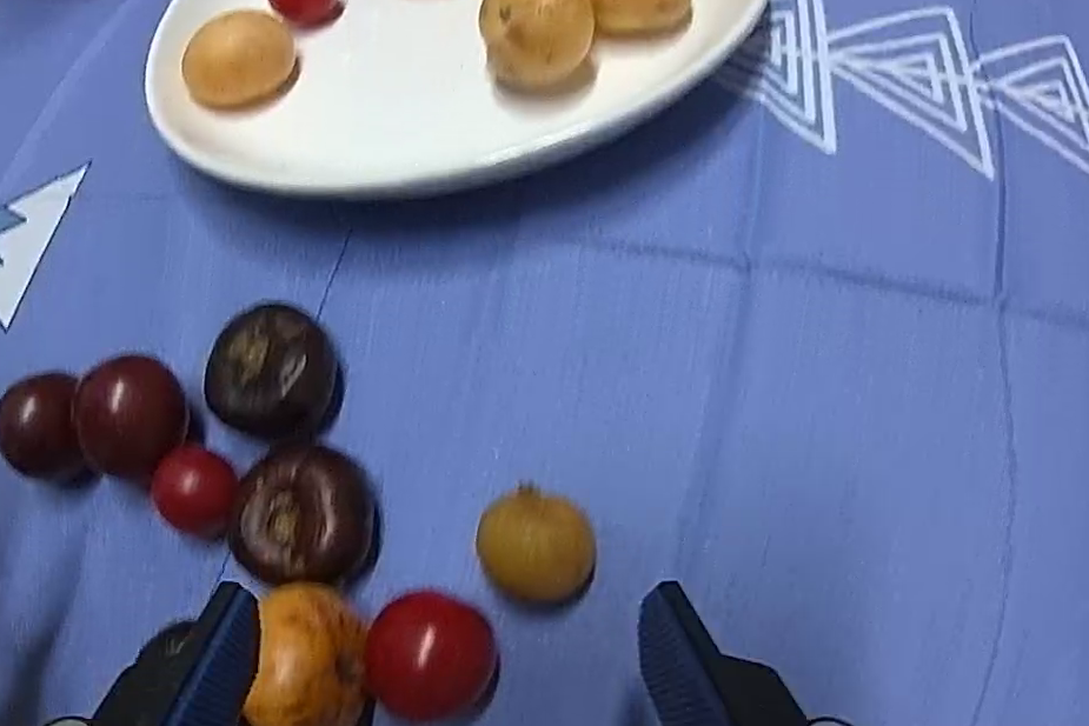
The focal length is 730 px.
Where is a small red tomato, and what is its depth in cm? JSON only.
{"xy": [429, 641], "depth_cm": 15.9}
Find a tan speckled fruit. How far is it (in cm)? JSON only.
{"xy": [532, 535], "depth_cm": 16.5}
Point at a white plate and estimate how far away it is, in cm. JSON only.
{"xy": [396, 105], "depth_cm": 24.7}
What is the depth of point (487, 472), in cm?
19.5
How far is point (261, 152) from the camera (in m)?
0.250
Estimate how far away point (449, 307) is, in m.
0.217
